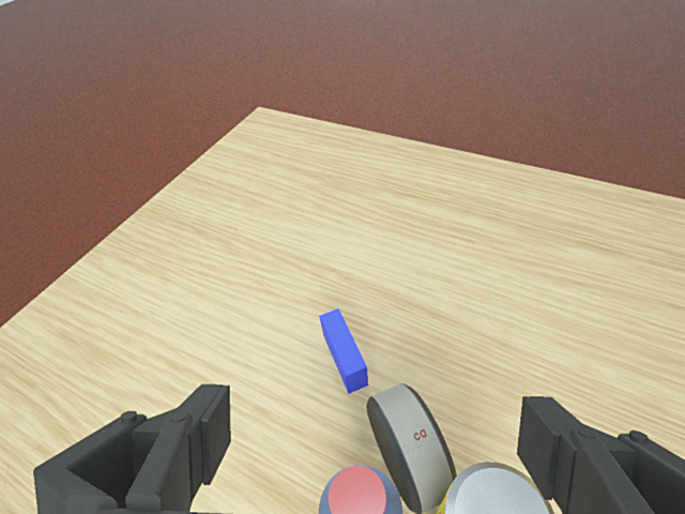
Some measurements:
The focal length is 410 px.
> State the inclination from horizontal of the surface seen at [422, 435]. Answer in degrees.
approx. 11 degrees
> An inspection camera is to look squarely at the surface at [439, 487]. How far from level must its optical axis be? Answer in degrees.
approx. 30 degrees
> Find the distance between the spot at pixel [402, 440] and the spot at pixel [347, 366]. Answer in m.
approx. 0.096 m
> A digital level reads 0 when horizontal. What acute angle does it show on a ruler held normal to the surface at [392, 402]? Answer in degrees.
approx. 58 degrees
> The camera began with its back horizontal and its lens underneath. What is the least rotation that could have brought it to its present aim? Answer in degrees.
approx. 41 degrees
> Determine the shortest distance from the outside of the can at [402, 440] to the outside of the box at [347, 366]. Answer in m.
approx. 0.029 m
